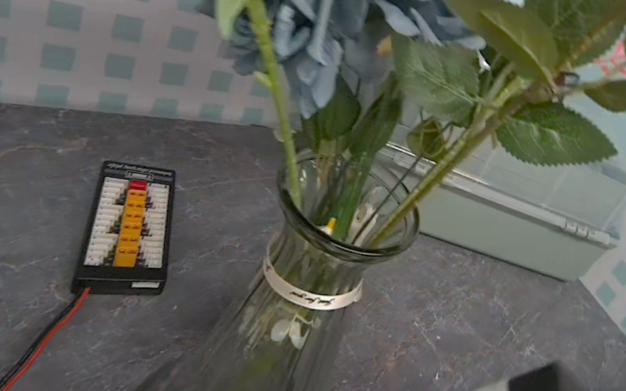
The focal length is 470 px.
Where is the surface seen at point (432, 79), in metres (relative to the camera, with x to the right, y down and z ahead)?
(0.054, -0.049, 0.201)

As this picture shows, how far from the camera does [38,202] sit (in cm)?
51.6

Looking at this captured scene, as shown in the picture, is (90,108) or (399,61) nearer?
(399,61)

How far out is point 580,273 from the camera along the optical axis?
680 millimetres

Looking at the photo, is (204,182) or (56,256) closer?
(56,256)

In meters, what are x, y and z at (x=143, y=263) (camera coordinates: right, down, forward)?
(-0.142, 0.052, 0.482)

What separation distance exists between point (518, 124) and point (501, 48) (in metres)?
0.052

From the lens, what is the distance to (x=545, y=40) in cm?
15.6

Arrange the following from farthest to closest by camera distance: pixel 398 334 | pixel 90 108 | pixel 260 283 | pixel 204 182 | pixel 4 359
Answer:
pixel 90 108
pixel 204 182
pixel 398 334
pixel 4 359
pixel 260 283

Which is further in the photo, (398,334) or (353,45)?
(398,334)

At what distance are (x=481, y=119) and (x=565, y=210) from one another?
50.0 cm

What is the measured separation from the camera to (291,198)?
0.289m

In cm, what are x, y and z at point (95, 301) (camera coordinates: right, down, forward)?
(-17.1, 7.8, 46.2)

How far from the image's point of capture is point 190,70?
678 millimetres

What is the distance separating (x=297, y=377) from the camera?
0.355 meters

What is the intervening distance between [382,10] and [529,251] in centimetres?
55.6

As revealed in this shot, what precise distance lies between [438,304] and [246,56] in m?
0.446

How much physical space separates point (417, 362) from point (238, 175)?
30.5 centimetres

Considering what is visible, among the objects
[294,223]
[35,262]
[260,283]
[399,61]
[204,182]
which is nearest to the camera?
[399,61]

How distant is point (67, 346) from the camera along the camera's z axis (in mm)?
431

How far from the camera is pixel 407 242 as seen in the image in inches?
11.75

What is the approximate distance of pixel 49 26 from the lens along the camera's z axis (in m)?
0.588
